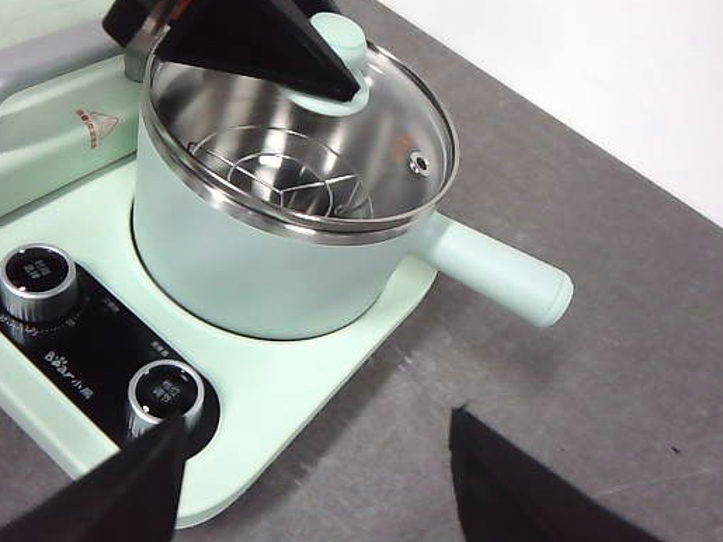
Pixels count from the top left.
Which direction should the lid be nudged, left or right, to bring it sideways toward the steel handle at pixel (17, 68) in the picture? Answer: left
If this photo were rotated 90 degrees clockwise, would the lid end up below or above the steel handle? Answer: below
